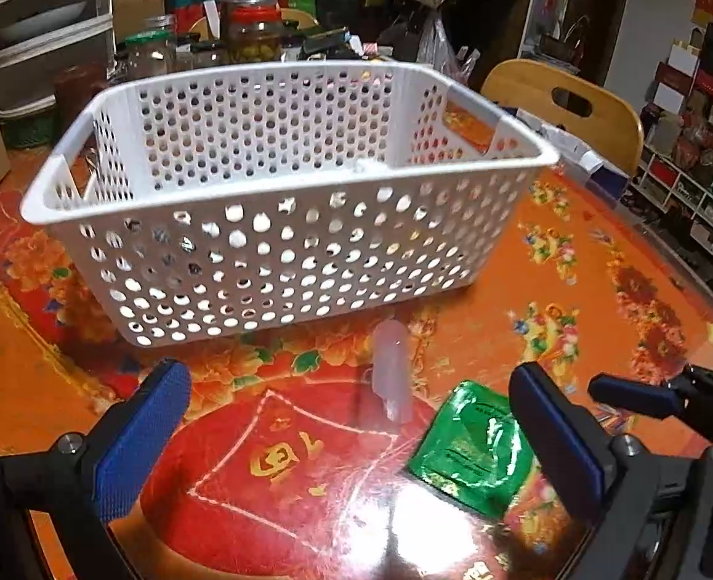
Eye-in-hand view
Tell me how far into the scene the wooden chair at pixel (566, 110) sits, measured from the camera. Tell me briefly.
Somewhere near 691 millimetres.

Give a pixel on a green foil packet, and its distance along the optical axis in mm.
(474, 458), 190 millimetres

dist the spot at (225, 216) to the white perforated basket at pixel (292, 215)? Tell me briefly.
Approximately 30 millimetres.

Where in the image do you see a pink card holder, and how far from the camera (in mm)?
I can't see the pink card holder here.

